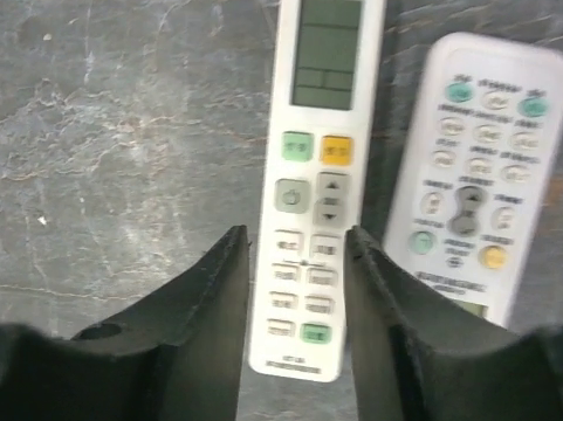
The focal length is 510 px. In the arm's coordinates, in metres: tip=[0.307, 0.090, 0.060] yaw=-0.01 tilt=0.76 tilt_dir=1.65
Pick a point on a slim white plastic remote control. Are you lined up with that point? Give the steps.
Slim white plastic remote control: at (334, 4)
Going straight down, the gripper lands at: (304, 212)
Offset right in the image ≈ 0.009 m
Offset up in the image ≈ 0.072 m
Image right, in the arm's axes = (cos(yaw), sin(yaw)) = (cos(-0.01), sin(-0.01)) = (1.000, -0.010)
Image up, in the arm's axes = (-sin(yaw), cos(yaw)) = (0.010, 1.000)
Move = offset right × image right + offset up × image up = 0.009 × (1.000, -0.010) + 0.072 × (0.010, 1.000) = (0.010, 0.072) m
Goal = tip + move = (0.307, 0.090) + (0.010, 0.072) = (0.317, 0.162) m
Distance to move = √(0.010² + 0.072²) = 0.073 m
Lined up (within 0.02 m)? 0.073 ≥ 0.02, so no
